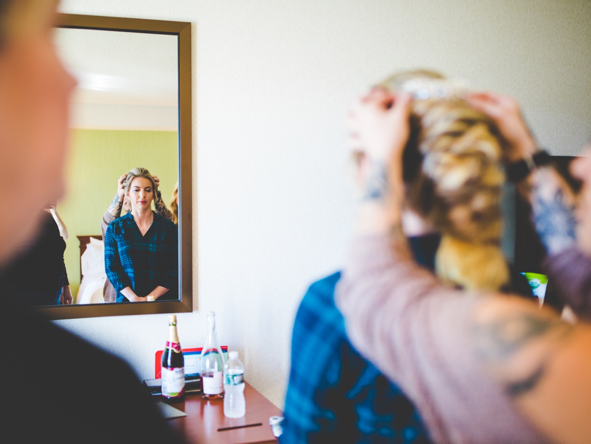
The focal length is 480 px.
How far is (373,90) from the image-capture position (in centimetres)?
62

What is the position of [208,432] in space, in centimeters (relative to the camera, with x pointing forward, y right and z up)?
(136, -24, -59)

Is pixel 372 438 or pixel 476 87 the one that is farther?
pixel 476 87

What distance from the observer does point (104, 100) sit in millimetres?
1723

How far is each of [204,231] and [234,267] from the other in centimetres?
18

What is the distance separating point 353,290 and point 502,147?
0.27 meters

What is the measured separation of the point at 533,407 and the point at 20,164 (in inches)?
20.4

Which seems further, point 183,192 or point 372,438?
point 183,192

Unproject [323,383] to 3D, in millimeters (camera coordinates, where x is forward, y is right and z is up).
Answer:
(597, 34, -199)

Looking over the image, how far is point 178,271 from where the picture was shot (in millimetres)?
1801

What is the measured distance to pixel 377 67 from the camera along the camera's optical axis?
1.99m

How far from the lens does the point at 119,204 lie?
172cm

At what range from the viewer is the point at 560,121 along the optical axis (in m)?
2.22

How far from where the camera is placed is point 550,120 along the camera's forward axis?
7.23ft

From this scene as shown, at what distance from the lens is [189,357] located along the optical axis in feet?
5.53

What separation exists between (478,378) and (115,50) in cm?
170

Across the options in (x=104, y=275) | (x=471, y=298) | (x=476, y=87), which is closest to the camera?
(x=471, y=298)

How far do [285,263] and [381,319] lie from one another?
139 centimetres

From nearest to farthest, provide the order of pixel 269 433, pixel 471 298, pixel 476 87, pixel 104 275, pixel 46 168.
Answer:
pixel 46 168
pixel 471 298
pixel 269 433
pixel 104 275
pixel 476 87

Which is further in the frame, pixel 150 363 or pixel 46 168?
pixel 150 363

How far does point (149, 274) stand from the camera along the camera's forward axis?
1.77 metres

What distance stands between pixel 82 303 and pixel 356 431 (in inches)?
54.8

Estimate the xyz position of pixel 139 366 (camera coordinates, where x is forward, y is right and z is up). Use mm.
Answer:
(1777, -575, -534)
